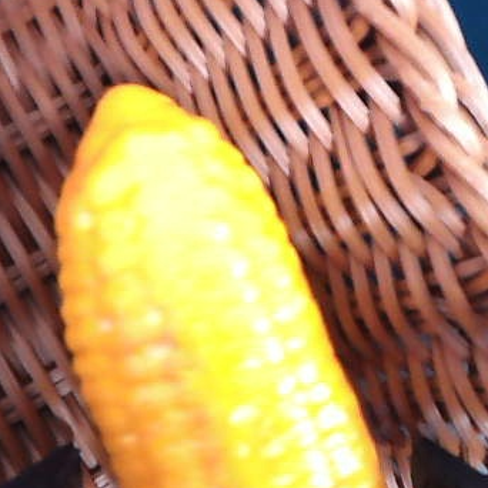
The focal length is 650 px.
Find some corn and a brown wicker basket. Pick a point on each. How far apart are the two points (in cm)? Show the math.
Corn: at (226, 417), depth ≈ 10.0 cm
Brown wicker basket: at (424, 217), depth ≈ 11.0 cm
Gap in the image plane ≈ 4.6 cm
Depth gap = 11.0 - 10.0 = 1.0 cm
Straight-line distance = √(gap in the image plane² + depth gap²) = √(4.6² + 1.0²) = 4.7 cm
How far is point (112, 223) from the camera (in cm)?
9.9
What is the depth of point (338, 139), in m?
0.114
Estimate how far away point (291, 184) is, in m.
0.122
